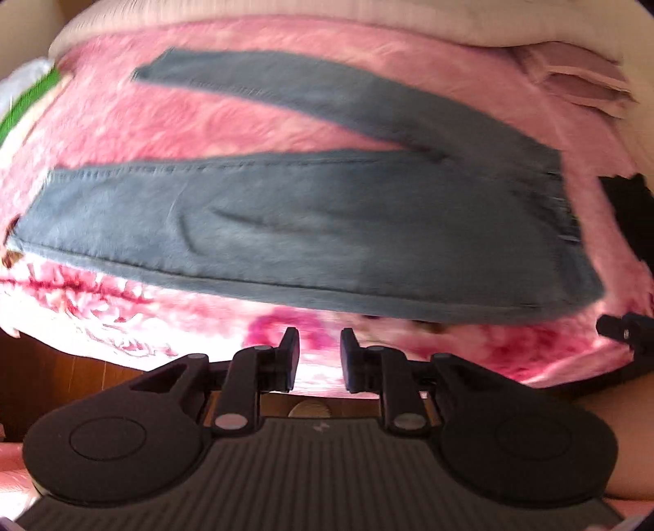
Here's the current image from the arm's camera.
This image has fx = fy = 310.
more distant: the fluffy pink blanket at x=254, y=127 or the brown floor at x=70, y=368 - the brown floor
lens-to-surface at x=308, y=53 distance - 543 mm
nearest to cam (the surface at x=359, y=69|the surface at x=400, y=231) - the surface at x=400, y=231
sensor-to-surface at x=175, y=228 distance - 327 mm
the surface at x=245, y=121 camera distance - 429 mm
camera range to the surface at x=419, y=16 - 585 mm
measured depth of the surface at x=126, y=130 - 406 mm
